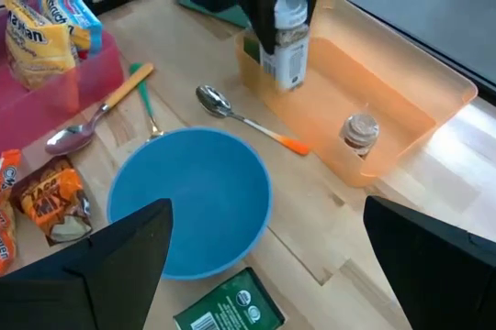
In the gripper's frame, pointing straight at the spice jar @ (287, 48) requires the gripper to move up.
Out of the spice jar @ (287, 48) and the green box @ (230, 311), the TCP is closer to the green box.
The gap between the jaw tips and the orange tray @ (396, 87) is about 40.3 centimetres.
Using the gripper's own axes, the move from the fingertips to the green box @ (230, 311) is 2.6 centimetres to the left, 15.7 centimetres down and 10.2 centimetres forward.
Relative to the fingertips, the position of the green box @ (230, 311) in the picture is lower.
